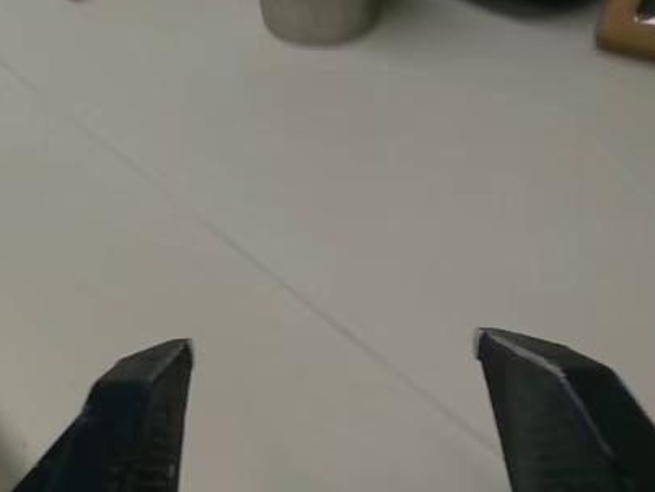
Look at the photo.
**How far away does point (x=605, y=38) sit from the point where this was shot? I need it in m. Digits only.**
0.372

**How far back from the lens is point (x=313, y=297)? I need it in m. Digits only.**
0.258

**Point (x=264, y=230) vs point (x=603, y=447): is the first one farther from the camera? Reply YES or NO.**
YES

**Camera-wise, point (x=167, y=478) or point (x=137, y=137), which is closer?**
point (x=167, y=478)

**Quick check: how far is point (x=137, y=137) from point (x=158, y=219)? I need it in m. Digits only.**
0.061

